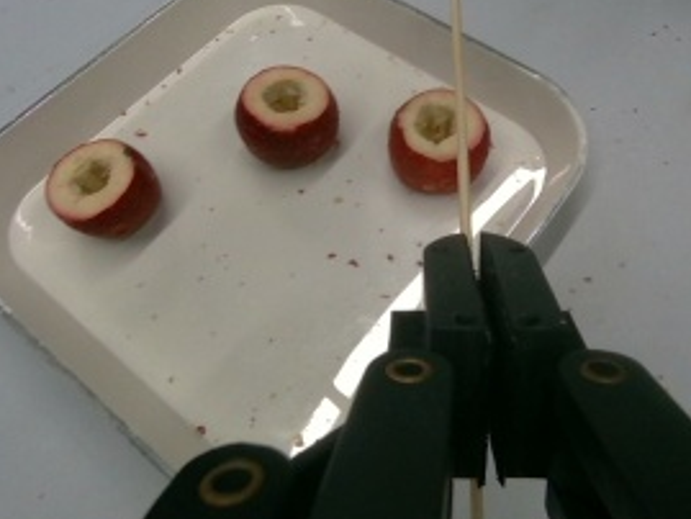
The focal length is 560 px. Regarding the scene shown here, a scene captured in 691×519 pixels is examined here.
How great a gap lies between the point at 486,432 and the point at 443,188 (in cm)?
9.8

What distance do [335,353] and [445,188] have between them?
5.7 cm

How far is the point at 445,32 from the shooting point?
18.0 cm

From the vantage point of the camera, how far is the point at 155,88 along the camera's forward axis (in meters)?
0.21

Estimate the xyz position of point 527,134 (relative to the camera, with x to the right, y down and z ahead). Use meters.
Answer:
(0.060, -0.041, 0.177)

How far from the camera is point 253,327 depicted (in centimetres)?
16.2

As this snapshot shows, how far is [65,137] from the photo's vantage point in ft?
0.64

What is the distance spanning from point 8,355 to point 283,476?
0.475 ft

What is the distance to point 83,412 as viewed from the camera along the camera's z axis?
162mm

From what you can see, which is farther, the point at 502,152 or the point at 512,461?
the point at 502,152

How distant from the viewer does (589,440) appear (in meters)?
0.06

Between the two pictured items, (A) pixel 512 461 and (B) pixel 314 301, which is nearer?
(A) pixel 512 461

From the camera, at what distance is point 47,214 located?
18.9 cm

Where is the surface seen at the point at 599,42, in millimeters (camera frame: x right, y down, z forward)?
(94, -80, 194)

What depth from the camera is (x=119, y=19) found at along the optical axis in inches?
8.97

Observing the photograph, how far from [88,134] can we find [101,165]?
0.03 meters

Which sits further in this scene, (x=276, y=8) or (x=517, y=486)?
(x=276, y=8)

